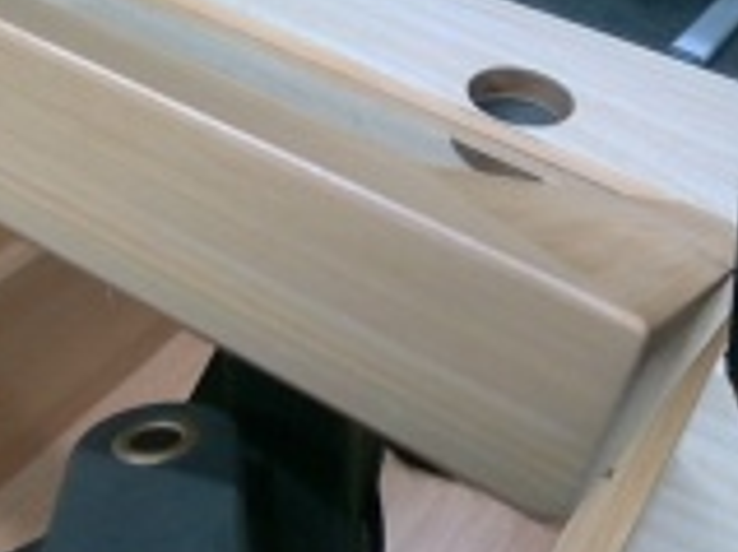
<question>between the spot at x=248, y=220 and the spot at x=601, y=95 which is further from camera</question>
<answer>The spot at x=601, y=95.</answer>
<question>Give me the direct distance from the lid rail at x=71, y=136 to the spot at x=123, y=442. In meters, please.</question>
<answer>Approx. 0.022 metres.</answer>
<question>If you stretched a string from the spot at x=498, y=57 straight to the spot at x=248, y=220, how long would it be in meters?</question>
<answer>Approx. 0.428 metres.</answer>
